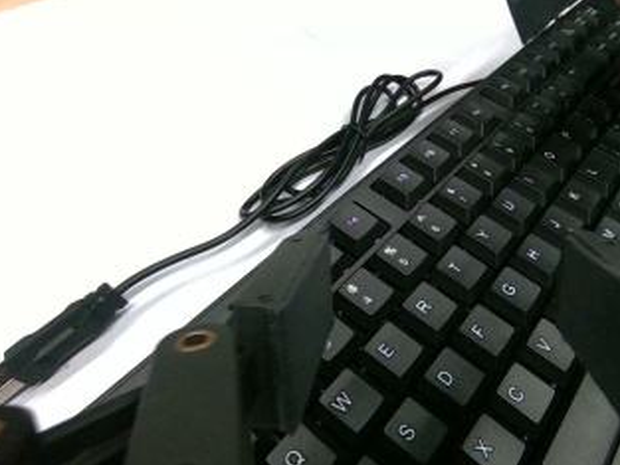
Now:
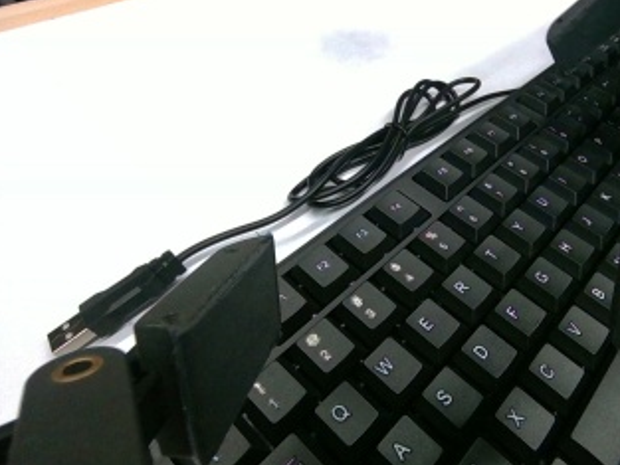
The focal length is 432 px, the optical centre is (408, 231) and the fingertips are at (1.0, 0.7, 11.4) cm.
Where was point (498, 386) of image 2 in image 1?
[464, 415]
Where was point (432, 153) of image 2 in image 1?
[391, 157]
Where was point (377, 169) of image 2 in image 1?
[334, 175]
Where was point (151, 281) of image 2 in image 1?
[86, 320]
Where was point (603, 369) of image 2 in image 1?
[574, 386]
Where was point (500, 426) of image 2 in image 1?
[467, 459]
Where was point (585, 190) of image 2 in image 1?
[553, 190]
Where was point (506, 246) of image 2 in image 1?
[470, 257]
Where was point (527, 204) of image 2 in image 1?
[493, 209]
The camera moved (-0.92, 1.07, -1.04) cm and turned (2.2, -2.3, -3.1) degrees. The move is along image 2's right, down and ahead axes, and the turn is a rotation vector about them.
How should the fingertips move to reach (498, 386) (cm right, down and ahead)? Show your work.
Same point in image 1: (464, 415)
Lens distortion: small
Corrected for the turn = (464, 415) rotated by (-2.2, 2.3, 3.1) degrees = (472, 439)
Shift in y = 439 - 386 = 53 px
Pixels from centre = 439 - 231 = 208 px
Depth = (focal length * move down - pixels from centre * move ahead) / shift = (432 * 1.07 - 208 * (-1.04)) / 53 = (462.24 - (-216.32)) / 53 = 678.56 / 53 = 12.8 cm
Right of the camera = (x - centre x) * depth / focal length = (498 - 408) * 12.8 / 432 = 2.7 cm
Down from the camera = (y - centre y) * depth / focal length = (386 - 231) * 12.8 / 432 = 4.6 cm
From the fingertips = (right, down, depth) - fingertips = (2.7, 4.6, 12.8) - (1.0, 0.7, 11.4) = (1.7, 3.9, 1.4) cm
Between the fingers? no
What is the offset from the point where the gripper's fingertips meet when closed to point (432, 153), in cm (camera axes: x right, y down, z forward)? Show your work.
Same point in image 1: (391, 157)
Lens distortion: small
Corrected for the turn = (391, 157) rotated by (-2.2, 2.3, 3.1) degrees = (412, 174)
Shift in y = 174 - 153 = 21 px
Pixels from centre = 174 - 231 = -57 px
Depth = (focal length * move down - pixels from centre * move ahead) / shift = (432 * 1.07 - (-57) * (-1.04)) / 21 = (462.24 - 59.28) / 21 = 402.96 / 21 = 19.2 cm
Right of the camera = (x - centre x) * depth / focal length = (432 - 408) * 19.2 / 432 = 1.1 cm
Down from the camera = (y - centre y) * depth / focal length = (153 - 231) * 19.2 / 432 = -3.5 cm
From the fingertips = (right, down, depth) - fingertips = (1.1, -3.5, 19.2) - (1.0, 0.7, 11.4) = (0.1, -4.2, 7.8) cm
Between the fingers? no
